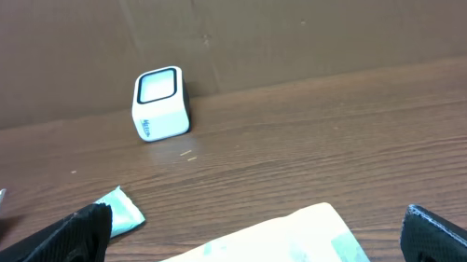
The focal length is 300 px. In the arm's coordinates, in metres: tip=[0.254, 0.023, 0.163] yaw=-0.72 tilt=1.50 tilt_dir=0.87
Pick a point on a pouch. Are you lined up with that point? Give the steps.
Pouch: at (275, 247)
Where the gripper would land, going straight down: below the picture
Offset right in the picture: about -0.015 m
Offset up in the picture: about 0.110 m
Picture right, in the arm's axes = (cos(yaw), sin(yaw)) = (cos(-0.72), sin(-0.72)) = (0.752, -0.659)
Picture up, in the arm's axes = (-sin(yaw), cos(yaw)) = (0.659, 0.752)
Move = offset right * picture right + offset up * picture up = -0.015 * (0.752, -0.659) + 0.110 * (0.659, 0.752) = (0.061, 0.093) m
Goal = tip + move = (0.254, 0.023) + (0.061, 0.093) = (0.315, 0.116) m
Length of the move = sqrt(0.061^2 + 0.093^2) = 0.111 m
Lined up (within 0.02 m)? 0.111 >= 0.02, so no
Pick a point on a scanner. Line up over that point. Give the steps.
Scanner: at (159, 104)
Where the gripper would land, going straight down: below the picture
Offset right in the picture: about -0.190 m
Offset up in the picture: about 0.384 m
Picture right, in the arm's axes = (cos(yaw), sin(yaw)) = (cos(-0.72), sin(-0.72)) = (0.752, -0.659)
Picture up, in the arm's axes = (-sin(yaw), cos(yaw)) = (0.659, 0.752)
Move = offset right * picture right + offset up * picture up = -0.190 * (0.752, -0.659) + 0.384 * (0.659, 0.752) = (0.110, 0.414) m
Goal = tip + move = (0.254, 0.023) + (0.110, 0.414) = (0.364, 0.437) m
Length of the move = sqrt(0.110^2 + 0.414^2) = 0.428 m
Lined up already (within 0.02 m)? 0.428 >= 0.02, so no
